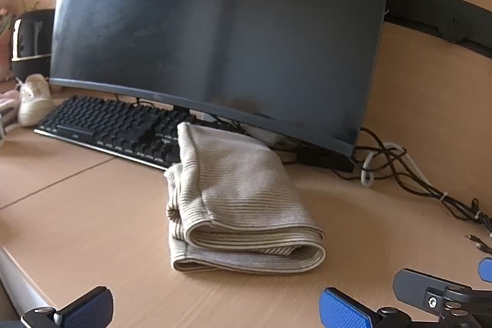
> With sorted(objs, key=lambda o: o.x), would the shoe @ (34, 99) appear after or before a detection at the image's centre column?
before
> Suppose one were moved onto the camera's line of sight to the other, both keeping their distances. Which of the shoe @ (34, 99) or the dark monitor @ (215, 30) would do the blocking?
the dark monitor
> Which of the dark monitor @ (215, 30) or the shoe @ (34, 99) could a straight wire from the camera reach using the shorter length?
the dark monitor
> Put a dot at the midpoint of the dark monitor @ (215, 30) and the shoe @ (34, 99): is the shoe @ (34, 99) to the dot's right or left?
left
